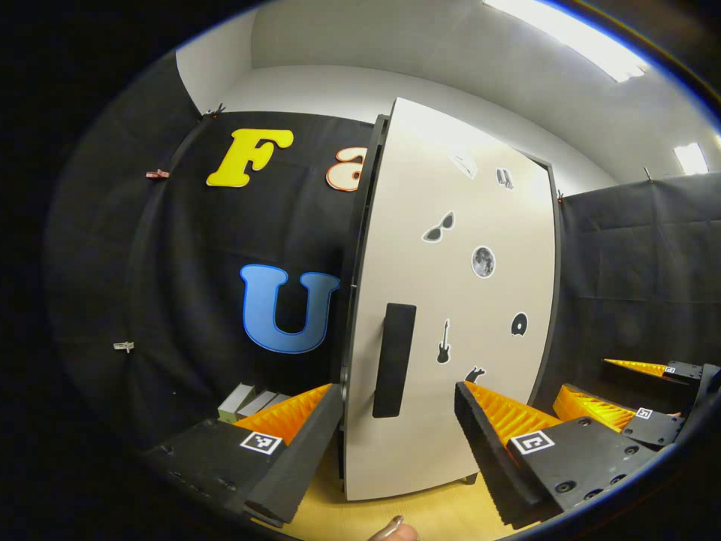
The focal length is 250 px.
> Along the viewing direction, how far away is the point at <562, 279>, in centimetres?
85.2 cm
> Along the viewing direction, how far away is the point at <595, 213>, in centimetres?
71.8 cm
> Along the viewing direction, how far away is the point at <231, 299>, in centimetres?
70.1 cm
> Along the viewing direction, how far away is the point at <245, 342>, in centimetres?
69.8 cm
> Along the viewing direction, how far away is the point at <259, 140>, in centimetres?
74.0 cm
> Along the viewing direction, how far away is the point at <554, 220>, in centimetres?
32.7 cm
